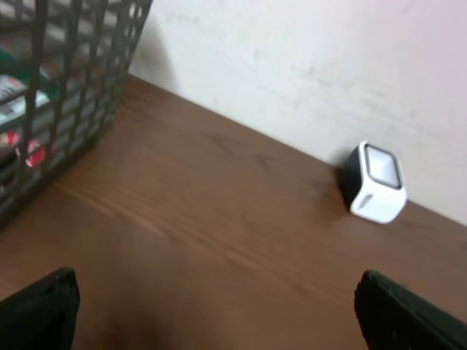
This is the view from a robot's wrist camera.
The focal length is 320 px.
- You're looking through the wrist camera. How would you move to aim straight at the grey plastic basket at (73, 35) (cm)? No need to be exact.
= 10 to the left / 6 up
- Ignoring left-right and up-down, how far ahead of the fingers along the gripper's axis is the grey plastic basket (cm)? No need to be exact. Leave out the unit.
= 17
